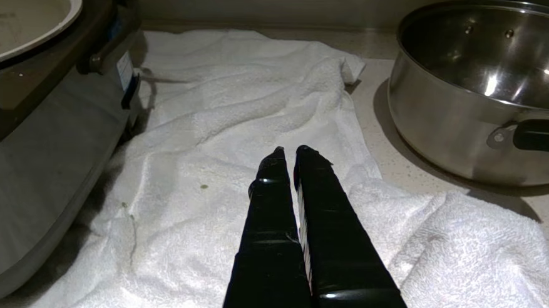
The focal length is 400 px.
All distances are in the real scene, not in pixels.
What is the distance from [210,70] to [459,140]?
0.318m

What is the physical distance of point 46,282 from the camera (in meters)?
0.319

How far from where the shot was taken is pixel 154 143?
0.431 m

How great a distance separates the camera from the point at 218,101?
1.610 ft

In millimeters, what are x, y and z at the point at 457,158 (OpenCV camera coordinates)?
(173, 5, 389)

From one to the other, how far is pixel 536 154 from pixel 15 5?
519 mm

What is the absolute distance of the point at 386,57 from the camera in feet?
1.931

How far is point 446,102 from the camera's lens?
1.194 feet

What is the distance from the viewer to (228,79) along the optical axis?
516 millimetres

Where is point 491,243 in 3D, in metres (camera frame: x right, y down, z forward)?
(0.161, 0.067, 0.300)

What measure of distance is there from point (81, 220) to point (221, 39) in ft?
1.113

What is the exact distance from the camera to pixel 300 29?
64.8cm

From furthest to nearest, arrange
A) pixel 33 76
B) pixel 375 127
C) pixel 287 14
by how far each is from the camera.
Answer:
pixel 287 14 → pixel 375 127 → pixel 33 76

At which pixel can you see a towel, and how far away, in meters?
[238, 114], 0.469 meters

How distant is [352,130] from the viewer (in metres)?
0.458

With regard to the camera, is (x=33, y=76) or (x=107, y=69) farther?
(x=107, y=69)

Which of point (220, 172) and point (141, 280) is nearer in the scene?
point (141, 280)

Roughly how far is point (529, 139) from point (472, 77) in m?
0.210
